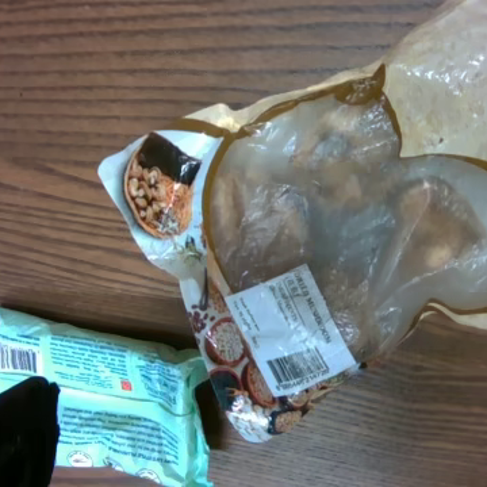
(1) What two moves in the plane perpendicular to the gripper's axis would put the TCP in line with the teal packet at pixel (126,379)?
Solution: You'd move 7.7 cm left and 7.3 cm down.
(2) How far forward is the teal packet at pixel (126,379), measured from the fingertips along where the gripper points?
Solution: About 8.7 cm, forward only.
